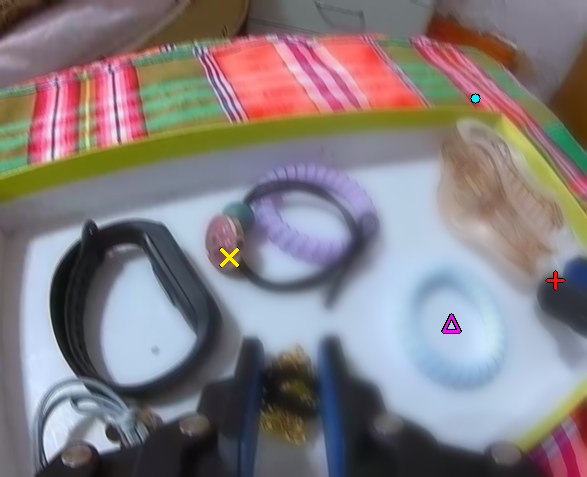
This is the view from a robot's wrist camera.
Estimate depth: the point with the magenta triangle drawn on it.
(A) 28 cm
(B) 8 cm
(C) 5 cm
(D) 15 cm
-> (D)
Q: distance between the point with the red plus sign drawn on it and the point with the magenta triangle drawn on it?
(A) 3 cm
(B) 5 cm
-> (B)
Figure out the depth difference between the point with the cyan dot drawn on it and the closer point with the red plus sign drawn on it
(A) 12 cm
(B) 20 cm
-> (A)
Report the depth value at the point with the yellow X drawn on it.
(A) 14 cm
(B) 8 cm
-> (A)
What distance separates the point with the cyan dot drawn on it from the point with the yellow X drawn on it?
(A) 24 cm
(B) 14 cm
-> (A)
